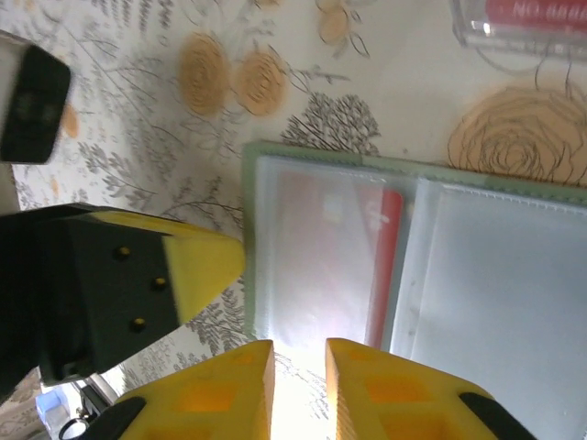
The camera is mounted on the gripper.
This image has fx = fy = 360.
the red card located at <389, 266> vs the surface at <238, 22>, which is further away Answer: surface at <238, 22>
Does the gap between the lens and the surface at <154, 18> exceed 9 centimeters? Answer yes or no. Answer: Yes
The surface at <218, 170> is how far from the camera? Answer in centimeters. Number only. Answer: 18.9
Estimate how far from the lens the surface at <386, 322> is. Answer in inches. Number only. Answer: 5.3
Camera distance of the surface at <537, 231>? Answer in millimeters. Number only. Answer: 99
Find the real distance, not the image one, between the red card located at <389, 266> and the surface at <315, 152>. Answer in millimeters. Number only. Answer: 53
